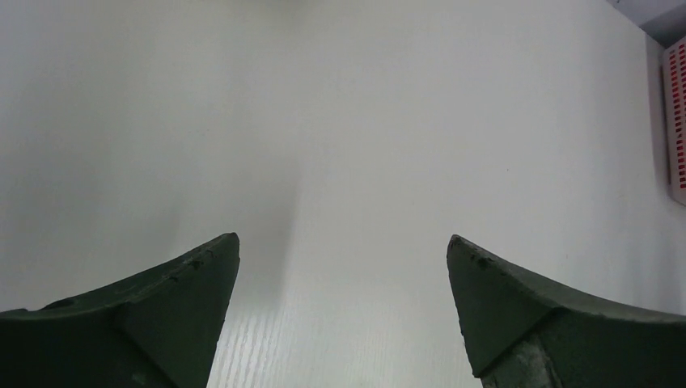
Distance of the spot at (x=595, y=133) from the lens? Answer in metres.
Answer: Approximately 0.480 metres.
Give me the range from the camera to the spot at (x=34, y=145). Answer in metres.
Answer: Roughly 0.209 metres from the viewpoint.
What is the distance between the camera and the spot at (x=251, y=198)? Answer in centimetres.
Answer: 26.0 centimetres from the camera.
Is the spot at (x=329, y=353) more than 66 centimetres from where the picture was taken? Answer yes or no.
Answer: no
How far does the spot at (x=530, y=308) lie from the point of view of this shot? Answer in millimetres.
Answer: I'd say 81 millimetres.
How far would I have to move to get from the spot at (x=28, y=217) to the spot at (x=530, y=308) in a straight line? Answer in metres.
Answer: approx 0.257 metres
